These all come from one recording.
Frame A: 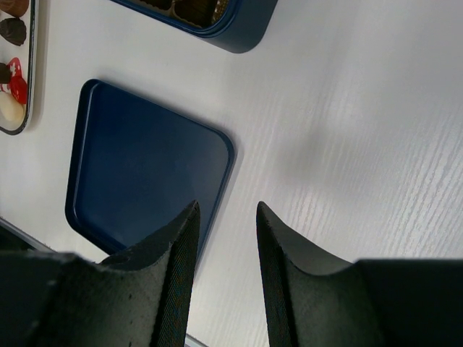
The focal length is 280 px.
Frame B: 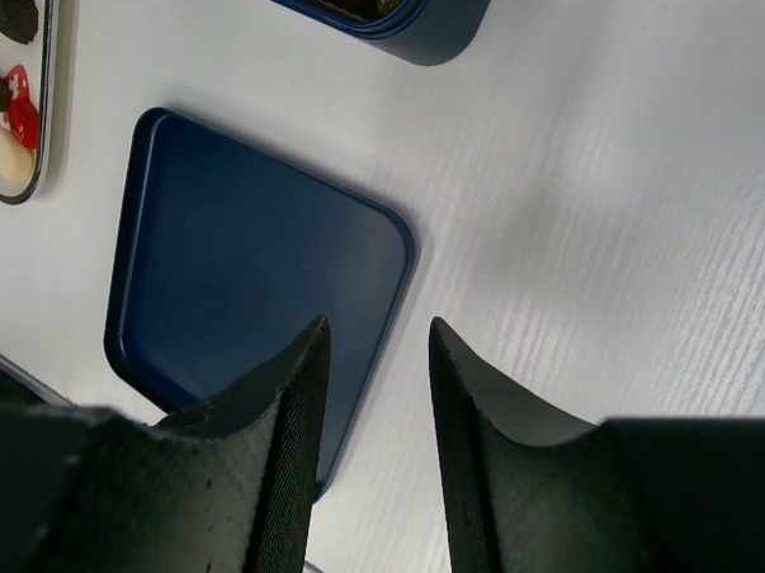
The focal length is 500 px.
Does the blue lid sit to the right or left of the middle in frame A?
left
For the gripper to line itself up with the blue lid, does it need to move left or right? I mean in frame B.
left
